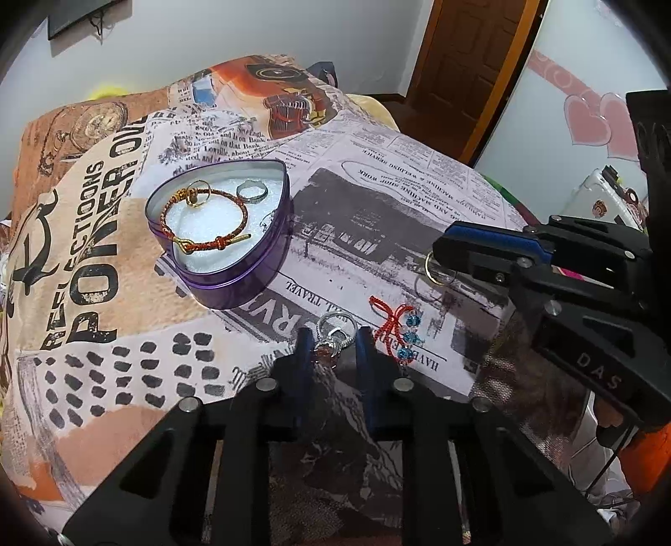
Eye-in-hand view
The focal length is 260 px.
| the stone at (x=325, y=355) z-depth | 0.12 m |
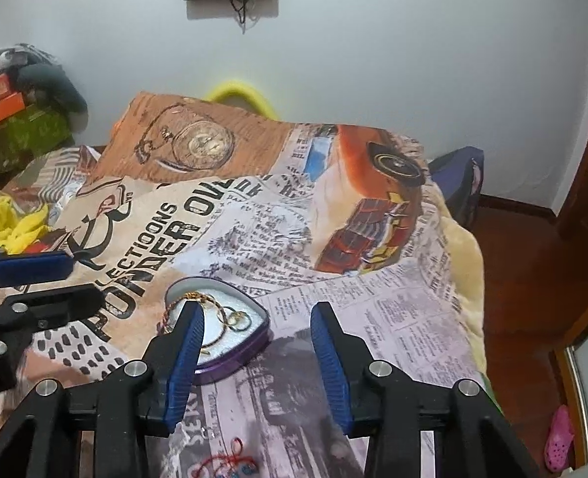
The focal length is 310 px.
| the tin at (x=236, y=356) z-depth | 0.23 m |
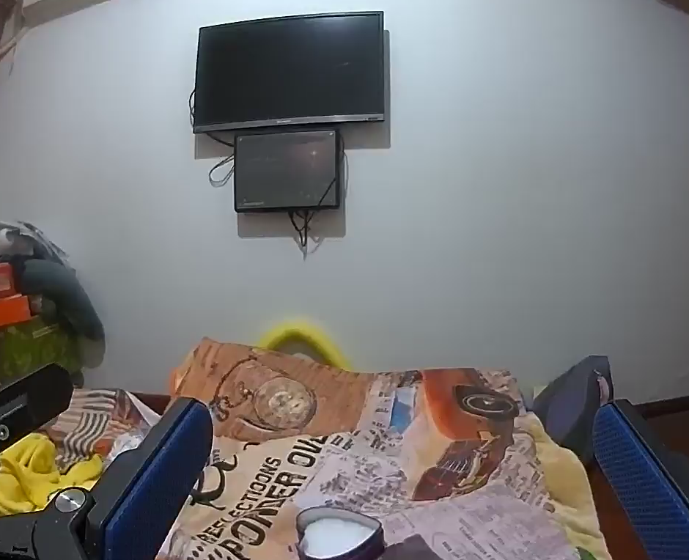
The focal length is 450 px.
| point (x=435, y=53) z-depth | 1.55 m |
